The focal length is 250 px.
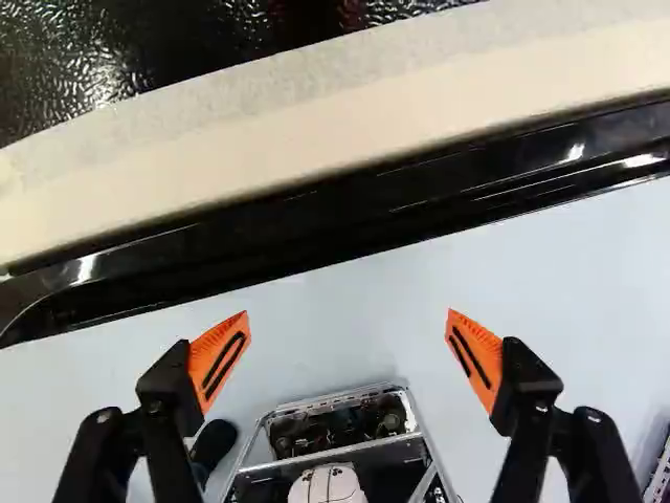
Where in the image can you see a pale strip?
(313,114)

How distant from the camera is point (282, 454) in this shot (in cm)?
84.3

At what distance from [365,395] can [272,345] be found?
1.271 feet

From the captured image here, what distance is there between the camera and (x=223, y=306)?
923mm

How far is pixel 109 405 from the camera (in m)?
0.953

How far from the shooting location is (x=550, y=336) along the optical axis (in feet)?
3.086

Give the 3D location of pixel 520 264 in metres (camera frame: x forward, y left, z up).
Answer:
(0.913, -0.644, -0.010)

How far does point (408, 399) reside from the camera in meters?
0.839

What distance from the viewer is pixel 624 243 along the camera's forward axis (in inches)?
35.59

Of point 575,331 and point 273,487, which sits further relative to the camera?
point 575,331

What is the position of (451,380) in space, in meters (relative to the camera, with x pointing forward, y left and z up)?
(0.953, -0.407, -0.454)

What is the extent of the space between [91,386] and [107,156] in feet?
4.333

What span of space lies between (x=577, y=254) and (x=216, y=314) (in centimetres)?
135.2

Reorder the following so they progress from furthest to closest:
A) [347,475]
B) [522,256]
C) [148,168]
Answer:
[522,256], [347,475], [148,168]

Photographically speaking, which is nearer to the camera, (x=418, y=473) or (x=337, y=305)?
(x=418, y=473)

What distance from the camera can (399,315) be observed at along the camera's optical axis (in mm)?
929

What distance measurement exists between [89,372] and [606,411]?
2053 millimetres

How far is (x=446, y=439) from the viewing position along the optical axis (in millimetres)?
973
